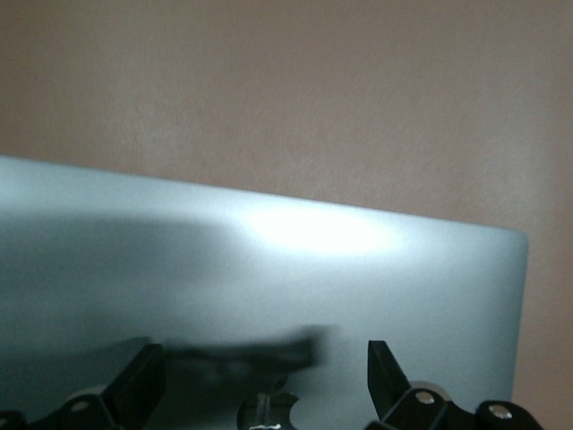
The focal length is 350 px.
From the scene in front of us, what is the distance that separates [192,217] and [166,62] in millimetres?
74

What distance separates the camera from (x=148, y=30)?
0.161 meters

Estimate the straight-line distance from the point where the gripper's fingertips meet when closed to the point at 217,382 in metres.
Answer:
0.029

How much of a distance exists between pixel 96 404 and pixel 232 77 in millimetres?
146

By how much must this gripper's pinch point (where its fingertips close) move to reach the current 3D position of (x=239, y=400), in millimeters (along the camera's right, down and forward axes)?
(-14, 26, 4)

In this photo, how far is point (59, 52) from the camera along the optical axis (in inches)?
5.97

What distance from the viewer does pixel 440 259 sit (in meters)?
0.197

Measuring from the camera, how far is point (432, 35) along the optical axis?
20.0 centimetres

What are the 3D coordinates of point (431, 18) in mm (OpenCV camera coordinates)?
(83, -116, 200)

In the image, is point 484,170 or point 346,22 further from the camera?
point 484,170

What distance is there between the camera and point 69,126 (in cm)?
15.3

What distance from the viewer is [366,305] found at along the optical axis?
0.185 meters

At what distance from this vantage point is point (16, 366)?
14.4 centimetres

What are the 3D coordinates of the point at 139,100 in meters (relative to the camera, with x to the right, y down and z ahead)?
(-0.070, -0.055, 0.160)

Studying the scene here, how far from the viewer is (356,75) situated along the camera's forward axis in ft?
0.617

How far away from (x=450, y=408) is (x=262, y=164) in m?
0.127

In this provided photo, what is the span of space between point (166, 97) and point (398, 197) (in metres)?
0.133

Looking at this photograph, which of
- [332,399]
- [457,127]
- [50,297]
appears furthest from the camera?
[457,127]

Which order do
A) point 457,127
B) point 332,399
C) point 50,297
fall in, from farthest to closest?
point 457,127 > point 332,399 > point 50,297

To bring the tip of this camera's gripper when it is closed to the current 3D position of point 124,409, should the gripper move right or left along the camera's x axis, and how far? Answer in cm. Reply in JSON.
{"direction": "left", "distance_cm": 4.5}

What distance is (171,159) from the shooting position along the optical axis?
164mm

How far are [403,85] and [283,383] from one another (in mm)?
174

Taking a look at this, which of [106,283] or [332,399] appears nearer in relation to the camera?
[106,283]

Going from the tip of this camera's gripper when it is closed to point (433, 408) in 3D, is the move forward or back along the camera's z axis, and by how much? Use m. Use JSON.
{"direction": "back", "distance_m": 0.065}

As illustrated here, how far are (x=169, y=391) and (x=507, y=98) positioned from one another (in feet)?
0.827

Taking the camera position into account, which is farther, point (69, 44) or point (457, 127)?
point (457, 127)

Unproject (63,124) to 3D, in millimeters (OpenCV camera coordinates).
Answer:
(-100, -42, 152)
